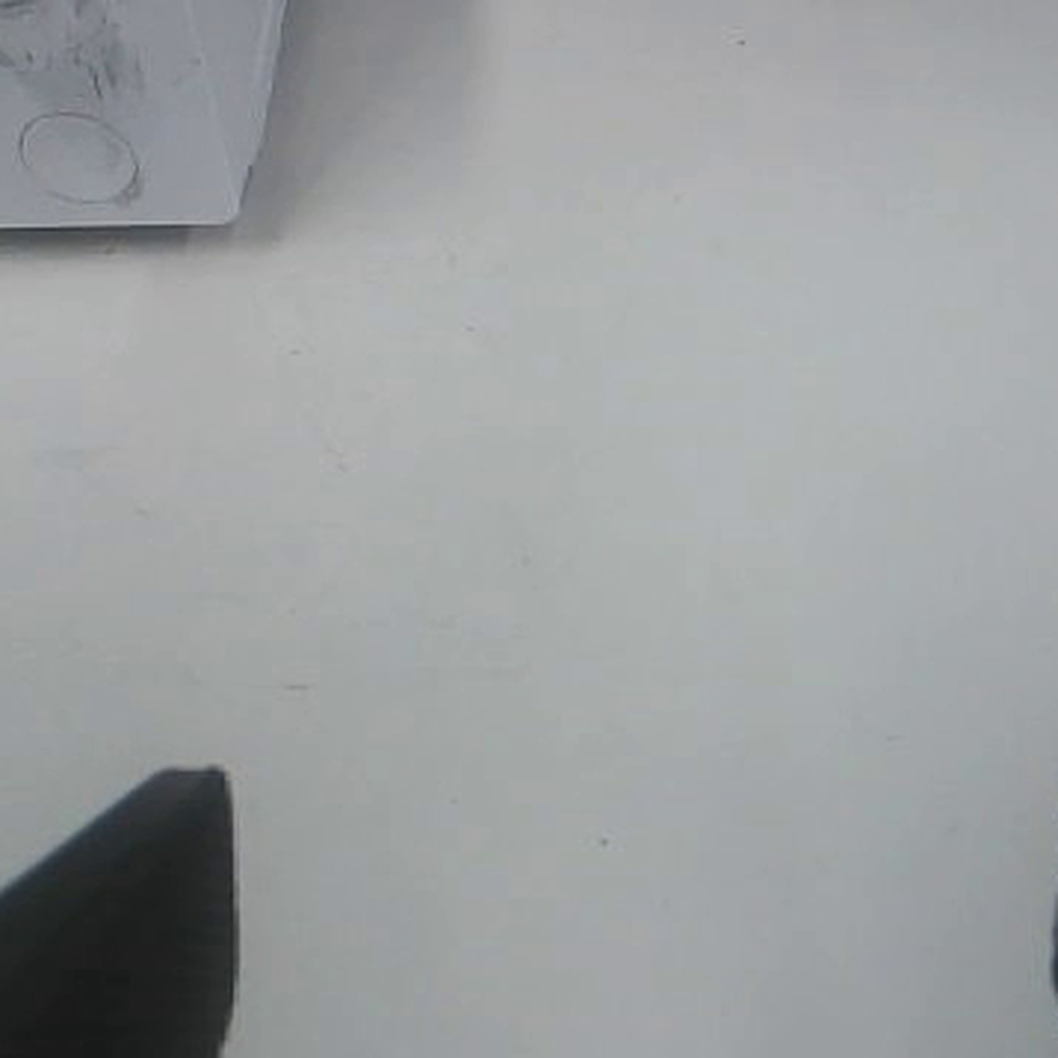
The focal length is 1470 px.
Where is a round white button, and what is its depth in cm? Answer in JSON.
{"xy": [81, 161], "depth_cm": 48.5}
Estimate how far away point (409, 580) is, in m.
0.434
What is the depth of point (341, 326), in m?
0.502
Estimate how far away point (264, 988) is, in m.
0.356
